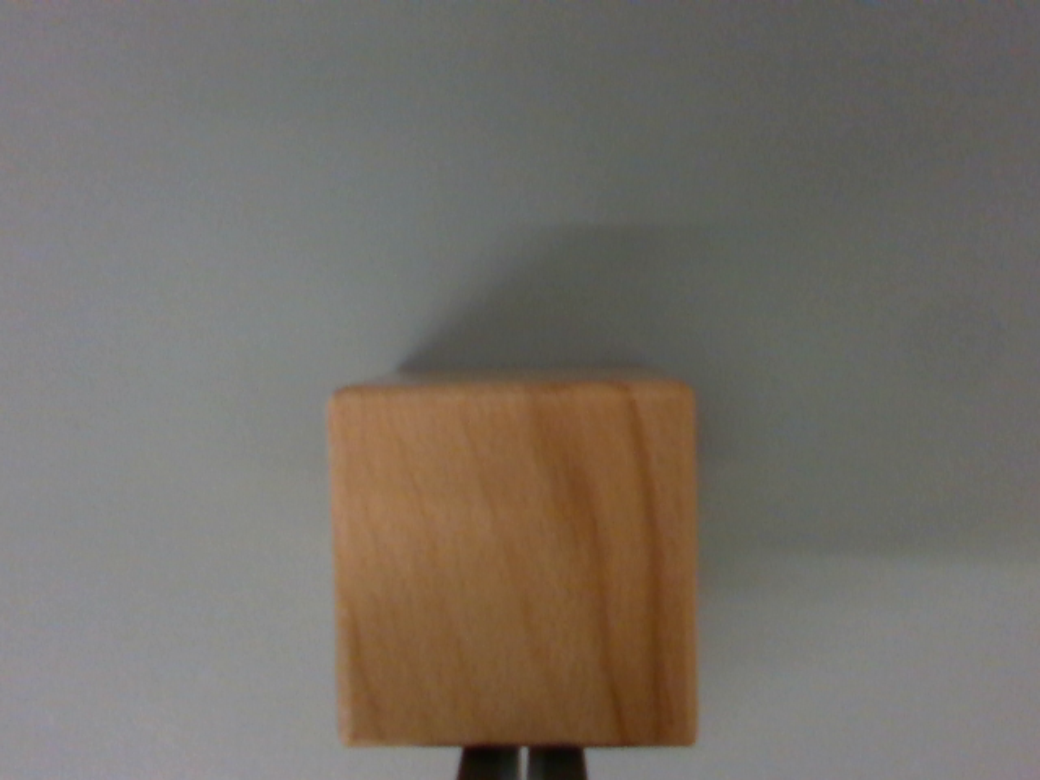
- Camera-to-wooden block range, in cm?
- 11.6 cm
